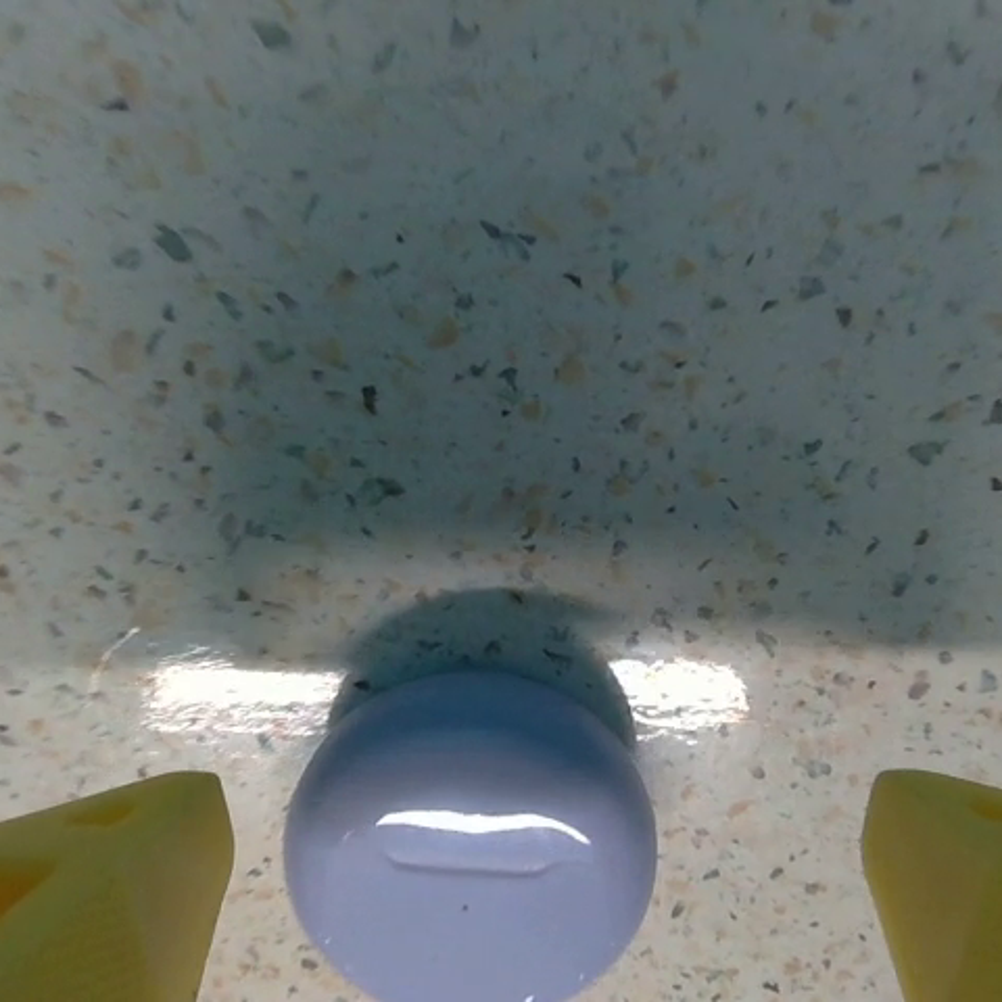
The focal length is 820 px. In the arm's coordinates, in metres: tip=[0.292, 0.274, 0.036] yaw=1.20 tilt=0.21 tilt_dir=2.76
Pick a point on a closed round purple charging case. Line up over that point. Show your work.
Closed round purple charging case: pixel (470, 833)
Where the gripper would land: (544, 776)
Gap right in the picture ≈ -0.009 m
Gap up in the picture ≈ -0.007 m
Picture right, in the arm's axes = (cos(yaw), sin(yaw)) = (cos(1.20), sin(1.20)) = (0.362, 0.932)
Picture up, in the arm's axes = (-sin(yaw), cos(yaw)) = (-0.932, 0.362)
Move = gap right × picture right + gap up × picture up = -0.009 × (0.362, 0.932) + (-0.007) × (-0.932, 0.362) = (0.003, -0.011) m
Target = tip + move = (0.292, 0.274) + (0.003, -0.011) = (0.295, 0.263) m
Length of the move = √(0.003² + (-0.011)²) = 0.011 m
Lined up before the move (within 0.02 m)? 0.011 < 0.02, so yes
